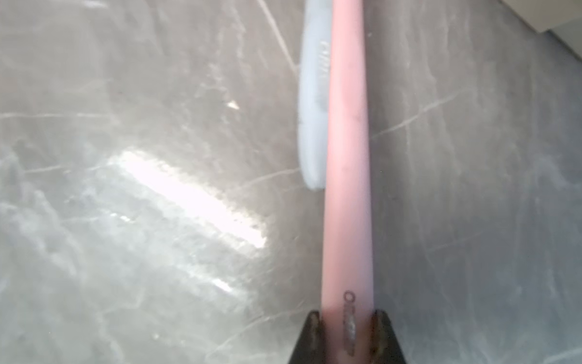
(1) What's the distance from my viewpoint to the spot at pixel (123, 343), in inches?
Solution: The depth is 5.0 in.
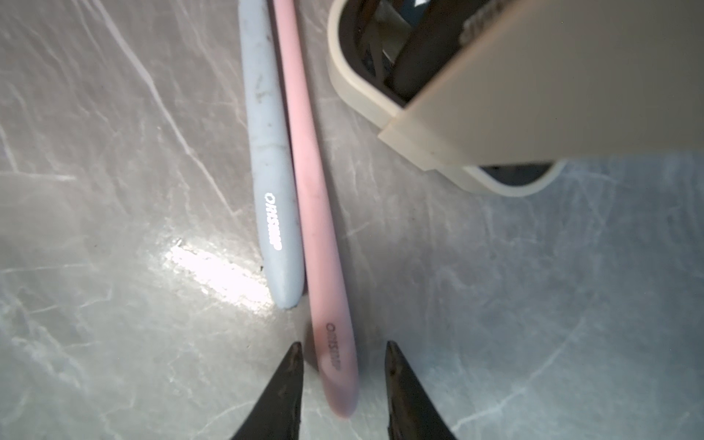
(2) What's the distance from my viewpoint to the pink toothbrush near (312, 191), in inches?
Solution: The depth is 3.5 in.
